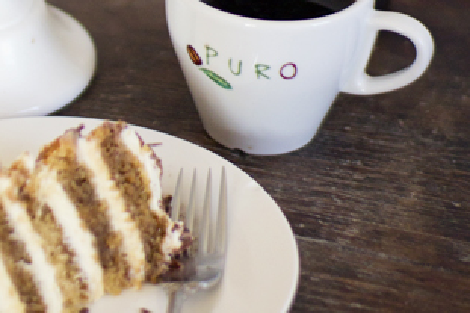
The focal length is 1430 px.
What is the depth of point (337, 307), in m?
0.584
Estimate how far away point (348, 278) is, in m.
0.597
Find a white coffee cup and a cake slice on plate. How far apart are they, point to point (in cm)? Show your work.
White coffee cup: at (280, 55), depth ≈ 62.1 cm
Cake slice on plate: at (37, 238), depth ≈ 57.1 cm
Offset in the image plane ≈ 12.5 cm
Depth offset = 62.1 − 57.1 = 5.0 cm
Straight-line distance = √(offset in the image plane² + depth offset²) = √(12.5² + 5.0²) = 13.5 cm
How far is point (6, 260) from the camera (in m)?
0.561
